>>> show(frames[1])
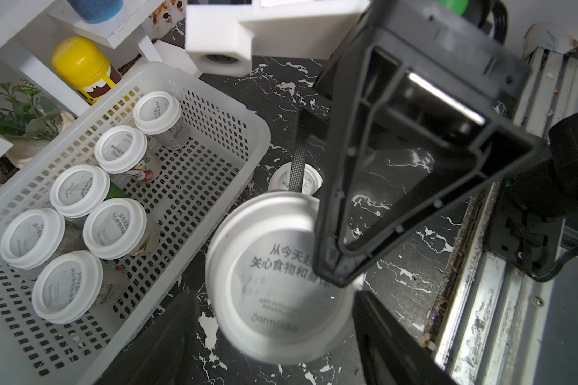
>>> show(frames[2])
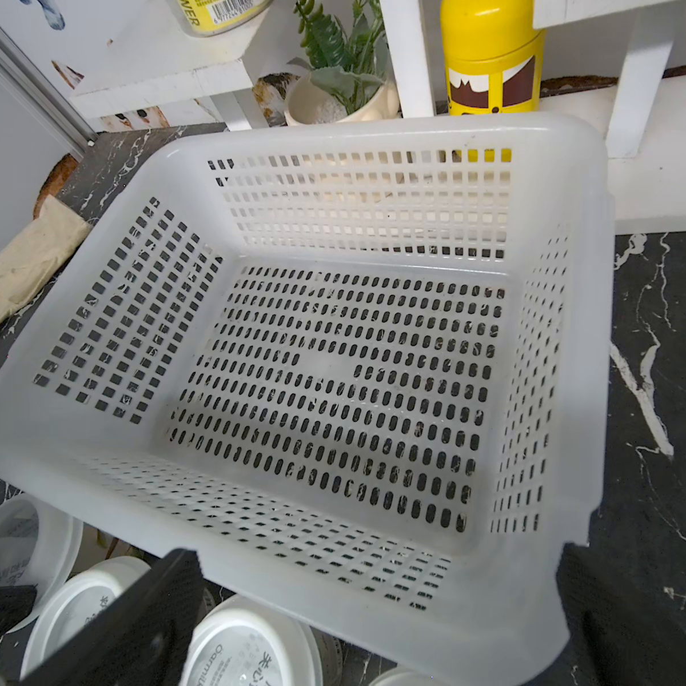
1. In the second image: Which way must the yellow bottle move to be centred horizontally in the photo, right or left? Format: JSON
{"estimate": "left"}
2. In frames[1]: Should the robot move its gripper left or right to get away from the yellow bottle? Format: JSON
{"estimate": "right"}
